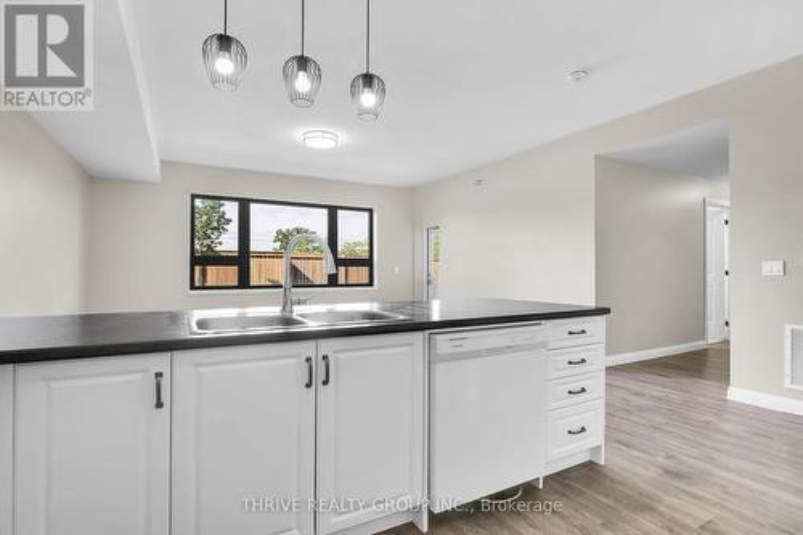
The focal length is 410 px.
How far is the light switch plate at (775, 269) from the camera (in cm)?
318.6
